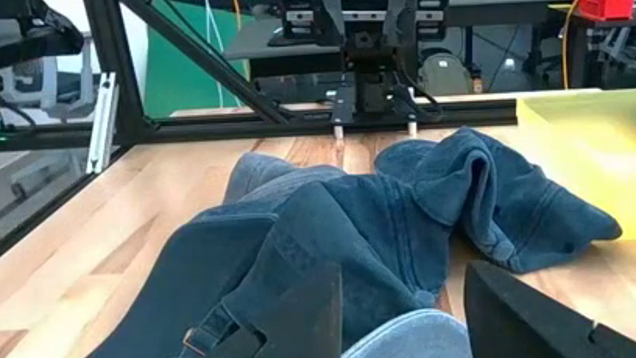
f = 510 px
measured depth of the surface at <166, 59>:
309 centimeters
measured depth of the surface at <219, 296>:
32 centimeters
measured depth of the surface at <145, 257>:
47 centimeters
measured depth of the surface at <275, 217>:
31 centimeters
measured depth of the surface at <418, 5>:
56 centimeters
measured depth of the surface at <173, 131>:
80 centimeters
